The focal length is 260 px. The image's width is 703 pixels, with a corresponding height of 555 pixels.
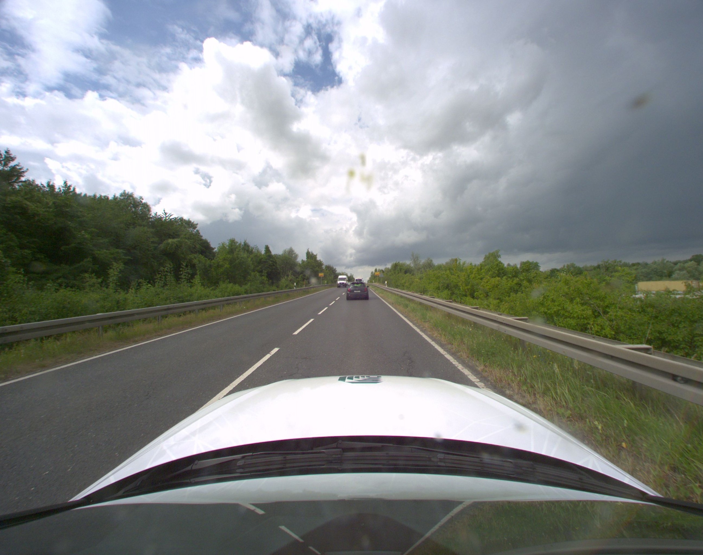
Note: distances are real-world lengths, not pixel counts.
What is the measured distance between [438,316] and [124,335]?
878 centimetres

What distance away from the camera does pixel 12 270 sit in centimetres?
778

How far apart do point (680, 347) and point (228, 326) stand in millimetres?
10745

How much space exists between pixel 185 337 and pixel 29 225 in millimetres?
22081

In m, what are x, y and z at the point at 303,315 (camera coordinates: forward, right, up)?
(11.58, -2.34, -1.71)

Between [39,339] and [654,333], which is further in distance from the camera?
[39,339]

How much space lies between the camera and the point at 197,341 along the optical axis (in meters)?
6.79

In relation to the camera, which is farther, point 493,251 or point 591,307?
point 493,251

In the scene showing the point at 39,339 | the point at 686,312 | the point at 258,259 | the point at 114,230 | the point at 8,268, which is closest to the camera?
the point at 686,312

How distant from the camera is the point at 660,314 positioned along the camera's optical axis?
4742 millimetres

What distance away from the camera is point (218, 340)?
689cm

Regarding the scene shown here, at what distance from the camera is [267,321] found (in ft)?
32.6

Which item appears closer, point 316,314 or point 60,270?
point 316,314

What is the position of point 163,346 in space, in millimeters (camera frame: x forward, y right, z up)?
(6312, -4632, -1672)

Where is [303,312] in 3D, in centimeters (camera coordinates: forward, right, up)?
(1293, -260, -175)

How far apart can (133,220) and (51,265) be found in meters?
16.2

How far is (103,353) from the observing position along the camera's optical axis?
5.70 meters

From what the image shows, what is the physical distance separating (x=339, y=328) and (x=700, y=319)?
728 cm

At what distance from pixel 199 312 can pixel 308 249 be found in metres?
53.6

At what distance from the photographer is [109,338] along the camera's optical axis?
664cm

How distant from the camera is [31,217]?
1766cm

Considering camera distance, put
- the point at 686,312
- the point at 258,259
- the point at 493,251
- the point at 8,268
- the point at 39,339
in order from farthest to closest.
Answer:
the point at 493,251
the point at 258,259
the point at 8,268
the point at 39,339
the point at 686,312

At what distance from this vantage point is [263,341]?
6794mm
